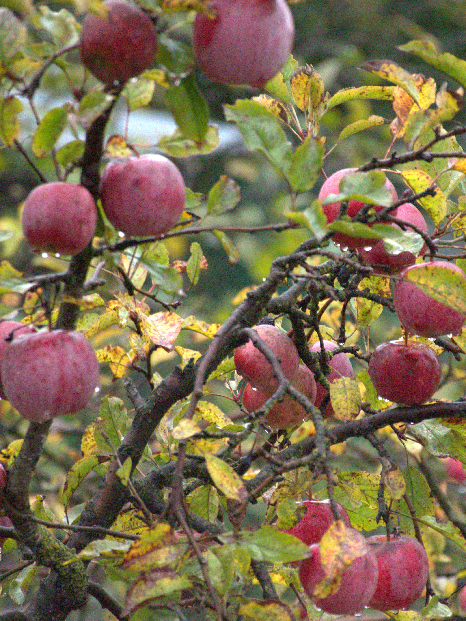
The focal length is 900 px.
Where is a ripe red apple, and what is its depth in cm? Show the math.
Position in the image: (349, 584)
Opposite edges: (299, 578), (376, 585)
Apparent span = √((376 - 299)² + (585 - 578)²) = 77 px
True span ≈ 6.9 cm
Distance from the camera = focal length × true span / apparent span = 900 × 6.9 / 77 = 80.6 cm
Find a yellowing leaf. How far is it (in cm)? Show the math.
Position in the image: (345, 398)
Opposite edges: (342, 377), (348, 420)
Apparent span = √((348 - 342)² + (420 - 377)²) = 43 px
True span ≈ 4.3 cm
Distance from the camera = focal length × true span / apparent span = 900 × 4.3 / 43 = 90.0 cm
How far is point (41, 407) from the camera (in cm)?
74.1
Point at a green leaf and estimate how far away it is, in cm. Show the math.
Position in the image: (261, 133)
Opposite edges: (236, 100), (290, 167)
Apparent span = √((290 - 236)² + (167 - 100)²) = 86 px
True span ≈ 7.7 cm
Distance from the camera = focal length × true span / apparent span = 900 × 7.7 / 86 = 80.6 cm
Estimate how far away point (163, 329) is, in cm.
101.4
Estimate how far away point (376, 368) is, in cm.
100.6
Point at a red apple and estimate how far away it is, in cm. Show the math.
Position in the image: (143, 195)
Opposite edges: (100, 190), (185, 199)
Apparent span = √((185 - 100)² + (199 - 190)²) = 85 px
True span ≈ 7.0 cm
Distance from the camera = focal length × true span / apparent span = 900 × 7.0 / 85 = 74.1 cm
